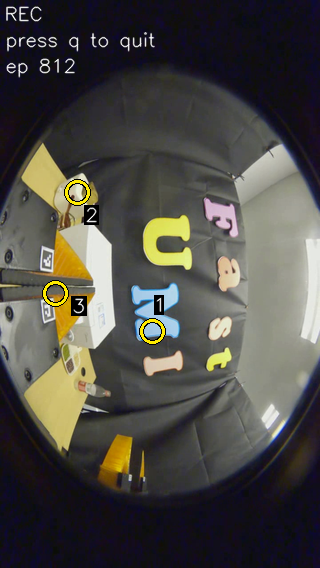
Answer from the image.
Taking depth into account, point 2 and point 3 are 22.7 inches apart.
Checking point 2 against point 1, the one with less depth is point 2.
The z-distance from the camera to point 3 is 2.8 inches.
